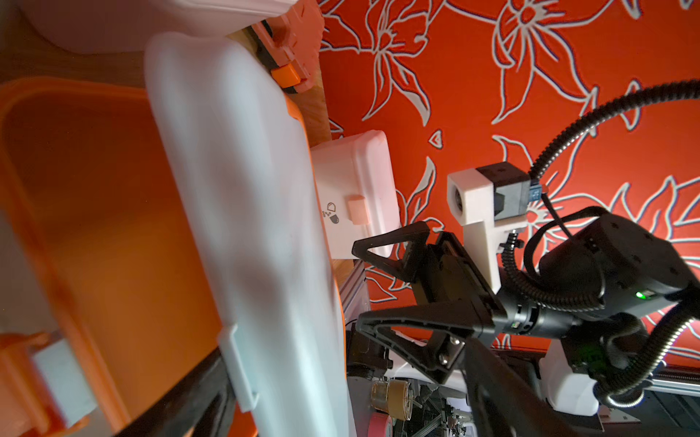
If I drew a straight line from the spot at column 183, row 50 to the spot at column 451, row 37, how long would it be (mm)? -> I'd say 641 millimetres.
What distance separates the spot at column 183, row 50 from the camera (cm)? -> Estimated at 6.8 centimetres.
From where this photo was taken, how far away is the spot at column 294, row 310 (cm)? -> It's roughly 9.0 centimetres from the lens.
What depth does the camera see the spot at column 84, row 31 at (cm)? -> Somewhere near 17.4 centimetres.
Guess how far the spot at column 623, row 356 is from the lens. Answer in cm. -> Approximately 18.6 centimetres.
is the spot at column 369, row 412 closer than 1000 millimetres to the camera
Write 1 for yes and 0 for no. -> 1
